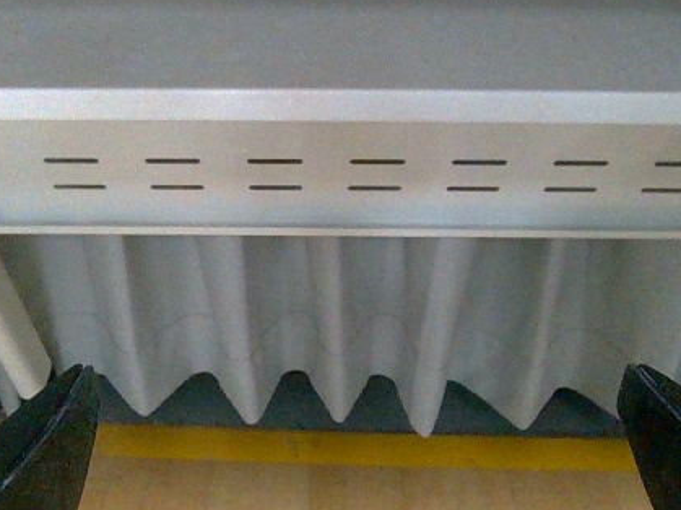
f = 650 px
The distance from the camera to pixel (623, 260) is 27.6 in.
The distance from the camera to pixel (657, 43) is 17.5 in.
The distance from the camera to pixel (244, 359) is 29.0 in.
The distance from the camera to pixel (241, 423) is 33.3 in.
